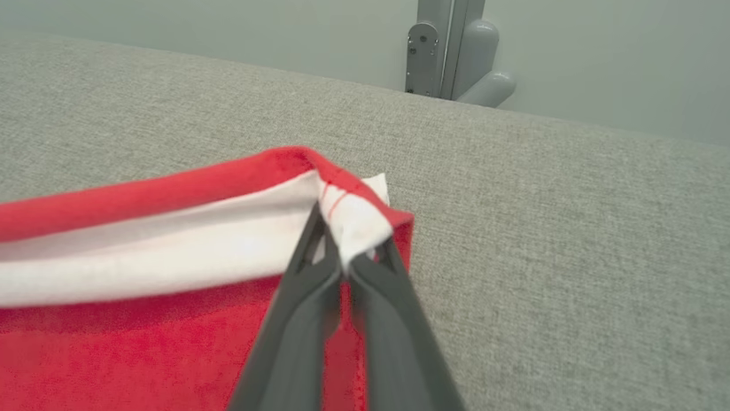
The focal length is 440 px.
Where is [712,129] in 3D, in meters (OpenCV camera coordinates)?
(0.389, -0.085, 0.507)

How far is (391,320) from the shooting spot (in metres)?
0.073

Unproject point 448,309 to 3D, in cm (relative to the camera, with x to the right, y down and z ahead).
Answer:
(2.7, 3.3, 14.6)

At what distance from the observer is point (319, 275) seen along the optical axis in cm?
8.2

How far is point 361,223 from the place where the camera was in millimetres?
92

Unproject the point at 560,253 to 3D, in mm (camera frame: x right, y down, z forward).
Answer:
(69, 17, 162)

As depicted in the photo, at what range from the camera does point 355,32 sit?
53.0cm

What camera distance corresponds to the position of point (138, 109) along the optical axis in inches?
8.52

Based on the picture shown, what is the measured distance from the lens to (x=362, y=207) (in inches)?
3.79

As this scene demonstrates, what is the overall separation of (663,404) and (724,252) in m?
0.069

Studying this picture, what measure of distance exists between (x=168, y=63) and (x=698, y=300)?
11.12 inches

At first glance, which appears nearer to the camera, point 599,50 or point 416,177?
point 416,177

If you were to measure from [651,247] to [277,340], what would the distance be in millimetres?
152

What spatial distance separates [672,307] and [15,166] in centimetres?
26.6

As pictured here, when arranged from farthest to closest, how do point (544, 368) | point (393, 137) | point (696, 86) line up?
point (696, 86)
point (393, 137)
point (544, 368)

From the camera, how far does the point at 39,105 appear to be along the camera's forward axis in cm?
21.7

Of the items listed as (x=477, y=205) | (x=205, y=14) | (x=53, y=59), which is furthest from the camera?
(x=205, y=14)

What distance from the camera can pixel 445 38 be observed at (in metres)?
0.511

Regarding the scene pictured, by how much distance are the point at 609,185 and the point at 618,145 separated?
0.032 meters

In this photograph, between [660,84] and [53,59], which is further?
[660,84]

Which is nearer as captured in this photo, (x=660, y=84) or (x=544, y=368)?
(x=544, y=368)

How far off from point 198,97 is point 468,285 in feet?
0.549

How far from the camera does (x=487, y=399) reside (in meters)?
0.129
